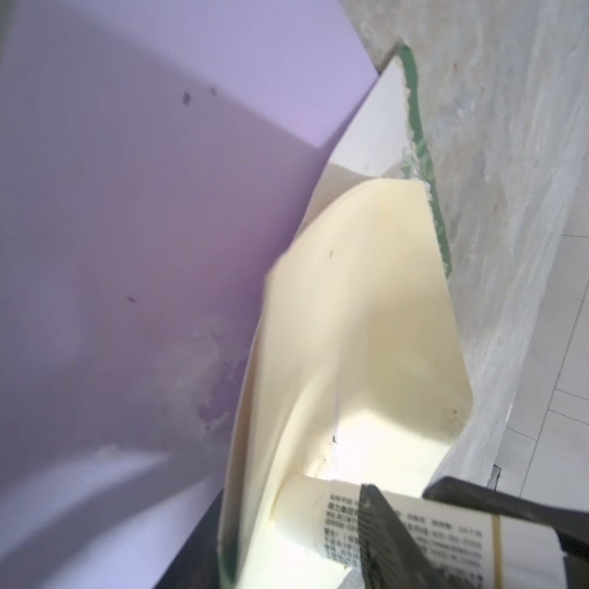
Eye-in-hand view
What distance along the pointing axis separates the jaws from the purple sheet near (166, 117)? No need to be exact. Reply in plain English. 20 millimeters along the approach axis.
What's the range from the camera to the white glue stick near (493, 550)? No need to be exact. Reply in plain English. The white glue stick near (493, 550) sits about 94 millimeters away.
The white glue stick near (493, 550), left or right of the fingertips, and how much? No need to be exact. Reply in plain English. From here, 56 millimeters right.
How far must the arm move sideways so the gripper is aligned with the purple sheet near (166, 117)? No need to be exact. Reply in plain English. Estimate: 28 millimeters left.
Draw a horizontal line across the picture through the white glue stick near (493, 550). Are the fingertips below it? No.
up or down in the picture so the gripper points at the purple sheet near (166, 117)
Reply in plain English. It's up.
